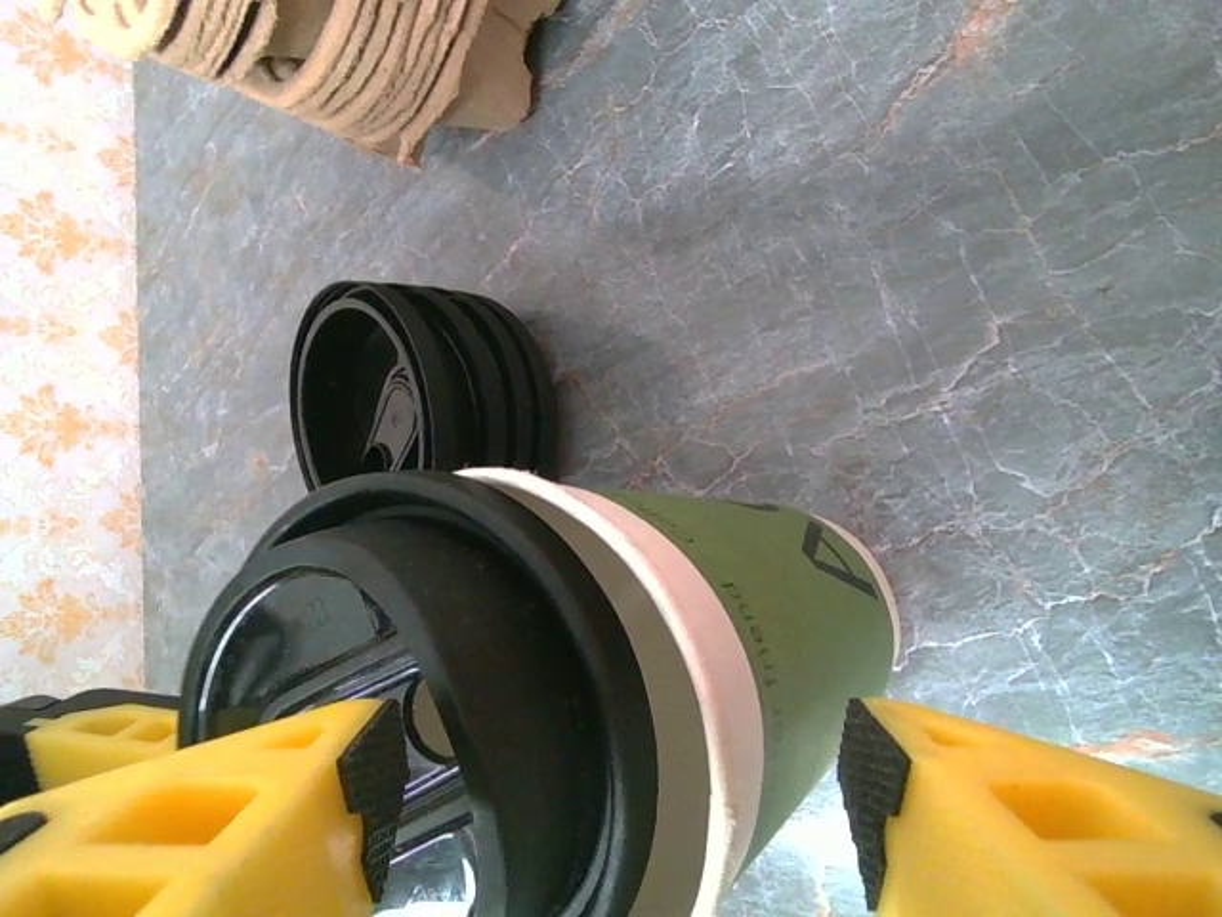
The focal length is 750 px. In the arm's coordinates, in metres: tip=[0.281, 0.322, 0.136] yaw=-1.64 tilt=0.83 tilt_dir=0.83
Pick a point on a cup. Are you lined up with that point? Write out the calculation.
Cup: at (764, 612)
Spot straight below the gripper: (637, 726)
Gap right in the image ≈ -0.002 m
Gap up in the image ≈ 0.009 m
Image right, in the arm's axes = (cos(yaw), sin(yaw)) = (cos(-1.64), sin(-1.64)) = (-0.069, -0.998)
Image up, in the arm's axes = (-sin(yaw), cos(yaw)) = (0.998, -0.069)
Move = gap right · image right + gap up · image up = -0.002 · (-0.069, -0.998) + 0.009 · (0.998, -0.069) = (0.009, 0.001) m
Target = tip + move = (0.281, 0.322) + (0.009, 0.001) = (0.290, 0.323) m
Length of the move = √(0.009² + 0.001²) = 0.009 m
Lined up (within 0.02 m)? 0.009 < 0.02, so yes
